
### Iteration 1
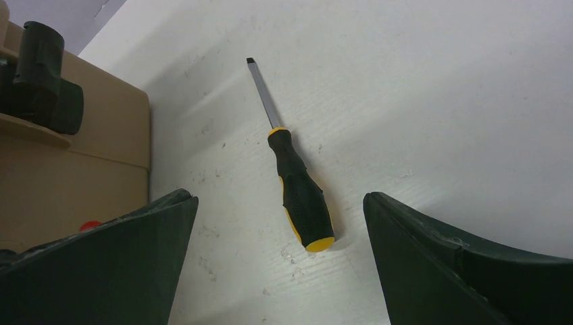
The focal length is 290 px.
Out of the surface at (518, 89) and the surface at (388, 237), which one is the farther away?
surface at (518, 89)
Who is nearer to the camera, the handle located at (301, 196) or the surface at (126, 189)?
handle located at (301, 196)
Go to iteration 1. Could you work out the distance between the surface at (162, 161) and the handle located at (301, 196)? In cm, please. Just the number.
20.3

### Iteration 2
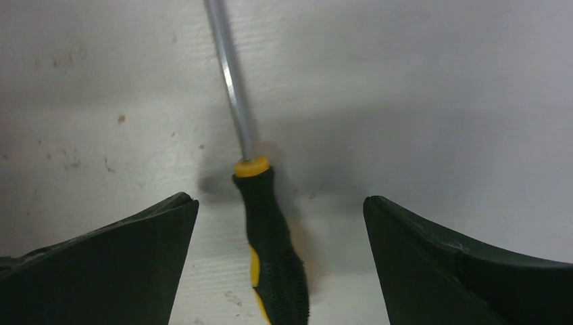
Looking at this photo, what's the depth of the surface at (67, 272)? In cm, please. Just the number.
6.0
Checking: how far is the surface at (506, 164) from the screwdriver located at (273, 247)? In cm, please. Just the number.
12.2
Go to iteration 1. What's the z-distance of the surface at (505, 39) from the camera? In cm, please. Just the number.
18.1
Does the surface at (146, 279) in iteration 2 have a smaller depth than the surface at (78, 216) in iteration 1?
yep
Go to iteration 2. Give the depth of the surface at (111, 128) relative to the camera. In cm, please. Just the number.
14.7
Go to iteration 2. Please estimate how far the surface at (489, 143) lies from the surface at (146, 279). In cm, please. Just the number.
15.8
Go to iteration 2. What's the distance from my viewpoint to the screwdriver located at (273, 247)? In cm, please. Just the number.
14.4
